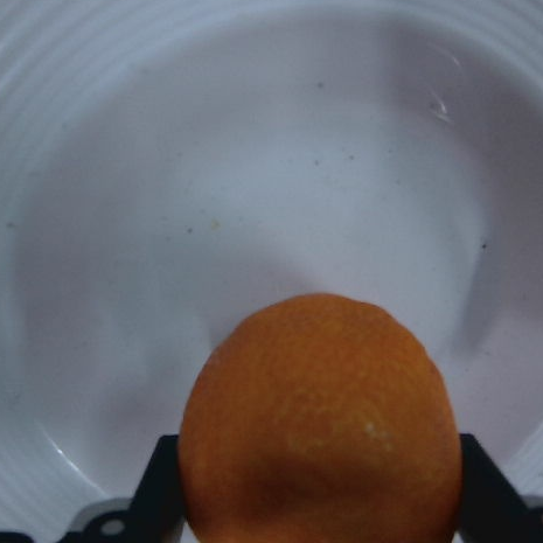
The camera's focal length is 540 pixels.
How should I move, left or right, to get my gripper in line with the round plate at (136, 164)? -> Relative to the gripper, the round plate at (136, 164) is on the left.
